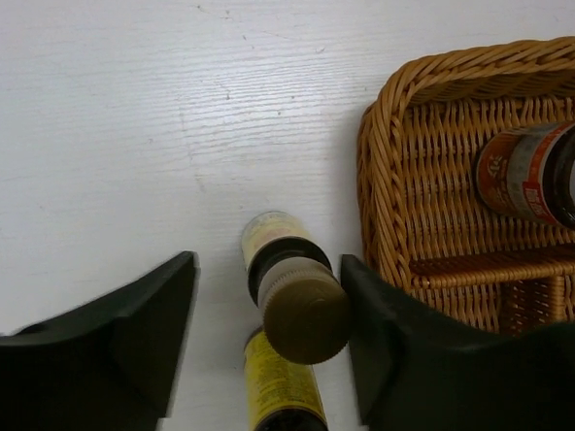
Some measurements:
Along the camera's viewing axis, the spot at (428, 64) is 20.2 centimeters out.
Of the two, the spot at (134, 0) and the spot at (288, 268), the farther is the spot at (134, 0).
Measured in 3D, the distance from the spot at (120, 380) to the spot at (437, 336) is 6.8 centimeters.
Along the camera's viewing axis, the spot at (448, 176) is 26.5 centimeters out.
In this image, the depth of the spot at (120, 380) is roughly 8.4 centimeters.
